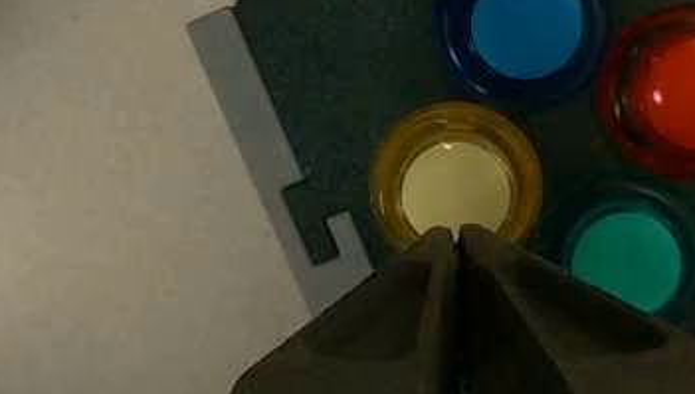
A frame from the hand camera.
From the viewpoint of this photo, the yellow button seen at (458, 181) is 0.154 m away.
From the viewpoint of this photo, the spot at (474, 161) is 0.153 m away.
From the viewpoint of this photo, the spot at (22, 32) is 0.259 m away.
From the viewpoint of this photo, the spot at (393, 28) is 0.157 m away.
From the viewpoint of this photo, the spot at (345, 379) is 0.086 m away.
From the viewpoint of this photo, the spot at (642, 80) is 0.145 m away.
